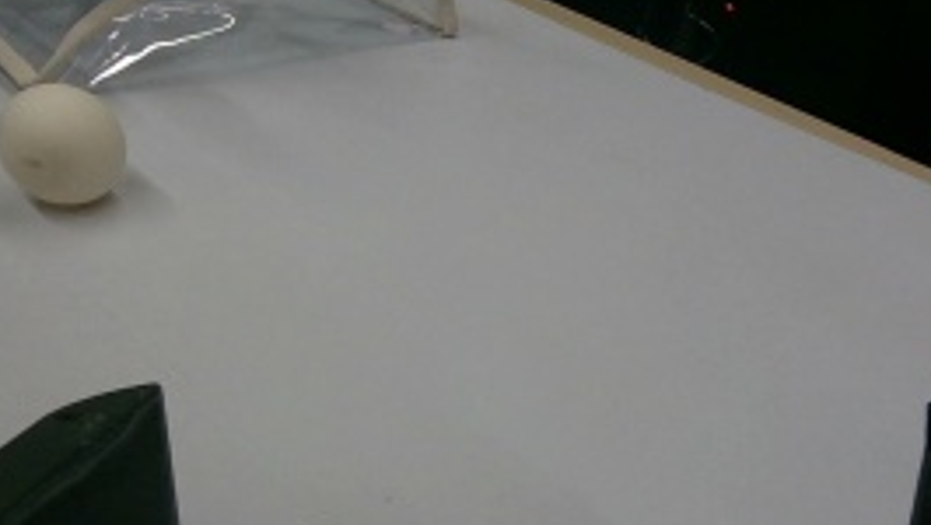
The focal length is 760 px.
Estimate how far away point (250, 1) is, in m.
0.458
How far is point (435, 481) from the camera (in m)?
0.199
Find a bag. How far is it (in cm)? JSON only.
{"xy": [190, 1], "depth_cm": 43.9}
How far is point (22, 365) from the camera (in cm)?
20.8
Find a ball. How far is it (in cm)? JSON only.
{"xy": [61, 145], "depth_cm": 24.4}
